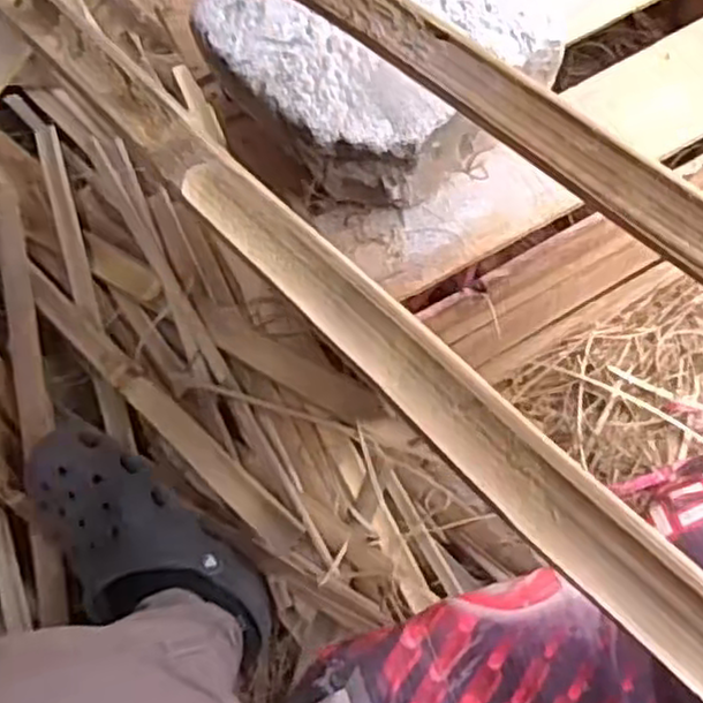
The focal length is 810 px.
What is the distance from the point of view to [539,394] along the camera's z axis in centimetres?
86.7

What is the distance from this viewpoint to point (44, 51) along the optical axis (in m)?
0.379

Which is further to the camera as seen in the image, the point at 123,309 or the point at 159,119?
the point at 123,309

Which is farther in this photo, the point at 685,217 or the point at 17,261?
the point at 17,261

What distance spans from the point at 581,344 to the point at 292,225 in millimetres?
620

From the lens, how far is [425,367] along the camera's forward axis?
10.33 inches

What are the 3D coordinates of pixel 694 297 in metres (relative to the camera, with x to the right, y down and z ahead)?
(0.391, -0.062, 0.867)

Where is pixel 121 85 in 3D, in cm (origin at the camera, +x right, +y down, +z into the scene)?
(-9.4, -11.4, 35.2)

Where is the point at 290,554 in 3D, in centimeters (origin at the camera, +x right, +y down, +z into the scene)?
(-4.9, 18.8, 81.7)

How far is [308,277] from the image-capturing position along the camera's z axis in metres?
0.292

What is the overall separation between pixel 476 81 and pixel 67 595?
2.395 feet

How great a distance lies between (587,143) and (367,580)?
2.082ft

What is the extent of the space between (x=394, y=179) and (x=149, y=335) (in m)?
0.445

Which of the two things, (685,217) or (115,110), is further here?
(115,110)

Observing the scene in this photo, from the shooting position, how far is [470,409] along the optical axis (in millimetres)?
252

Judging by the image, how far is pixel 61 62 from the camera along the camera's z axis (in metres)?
0.376

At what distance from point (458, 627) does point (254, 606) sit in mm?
290

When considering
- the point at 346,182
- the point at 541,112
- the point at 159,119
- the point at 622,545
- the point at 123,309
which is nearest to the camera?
the point at 622,545

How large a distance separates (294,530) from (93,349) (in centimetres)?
28.5

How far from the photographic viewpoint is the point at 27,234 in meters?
0.964

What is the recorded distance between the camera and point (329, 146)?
1.742 ft

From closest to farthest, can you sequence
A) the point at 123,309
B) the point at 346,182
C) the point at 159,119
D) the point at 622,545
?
the point at 622,545 < the point at 159,119 < the point at 346,182 < the point at 123,309

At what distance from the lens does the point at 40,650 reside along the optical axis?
16.09 inches
